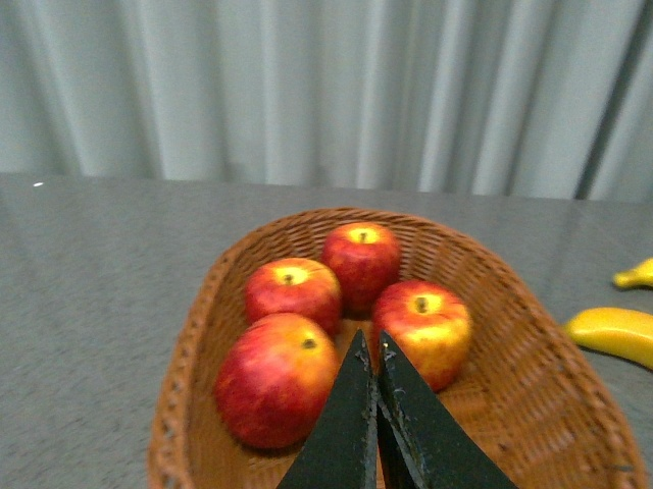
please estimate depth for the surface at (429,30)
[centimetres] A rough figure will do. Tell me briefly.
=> It's 56 cm away.
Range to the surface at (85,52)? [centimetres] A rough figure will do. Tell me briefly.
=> Around 57 cm.
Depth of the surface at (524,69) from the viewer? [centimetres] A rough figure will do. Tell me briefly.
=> Roughly 55 cm.
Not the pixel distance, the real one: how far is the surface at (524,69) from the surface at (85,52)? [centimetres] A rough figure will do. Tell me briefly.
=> 61 cm
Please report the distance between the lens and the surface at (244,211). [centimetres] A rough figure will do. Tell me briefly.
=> Roughly 56 cm from the viewpoint.
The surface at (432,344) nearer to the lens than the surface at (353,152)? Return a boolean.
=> True
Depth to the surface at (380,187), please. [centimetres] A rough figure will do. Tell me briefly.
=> Around 66 cm.
